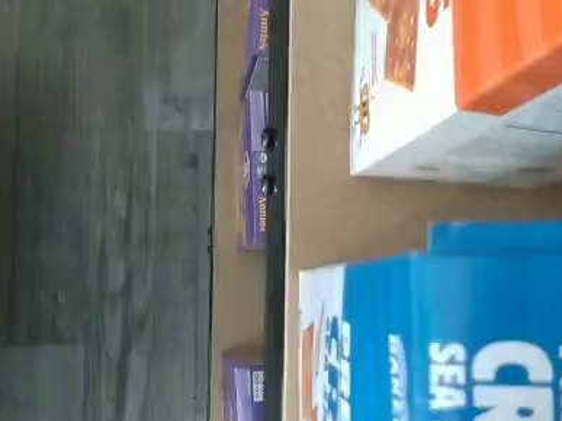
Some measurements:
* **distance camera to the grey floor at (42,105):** 1033 millimetres
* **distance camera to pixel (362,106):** 312 millimetres
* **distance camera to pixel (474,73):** 191 millimetres
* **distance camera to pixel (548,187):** 335 millimetres
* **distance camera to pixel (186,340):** 1026 millimetres
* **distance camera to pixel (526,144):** 236 millimetres
